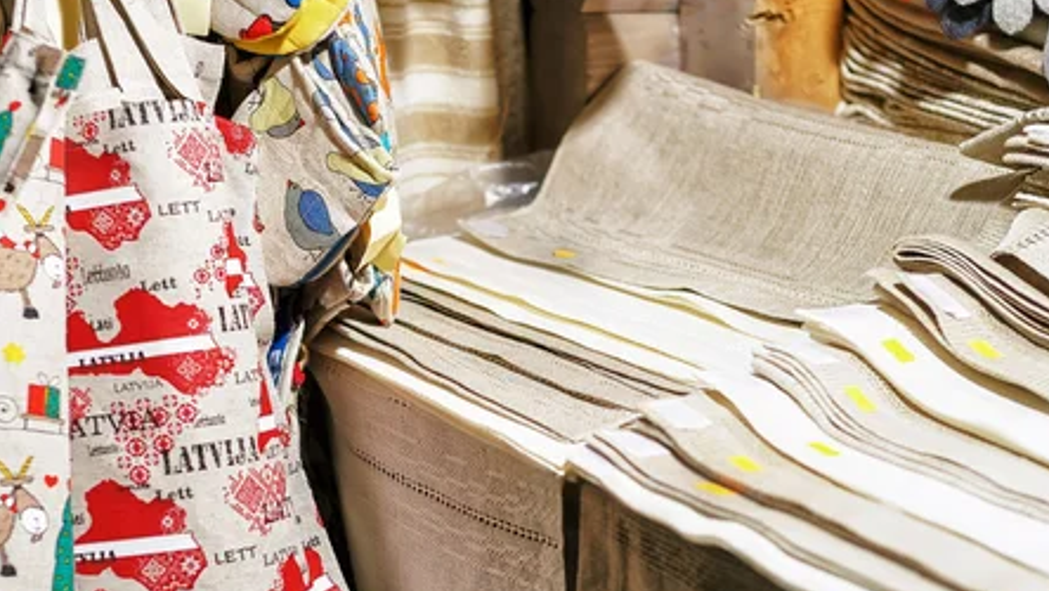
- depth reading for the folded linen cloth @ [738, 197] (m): 1.71
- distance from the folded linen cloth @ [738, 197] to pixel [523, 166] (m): 0.29
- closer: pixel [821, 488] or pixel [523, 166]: pixel [821, 488]
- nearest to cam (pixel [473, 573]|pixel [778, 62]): pixel [473, 573]
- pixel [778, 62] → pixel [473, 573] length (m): 0.64
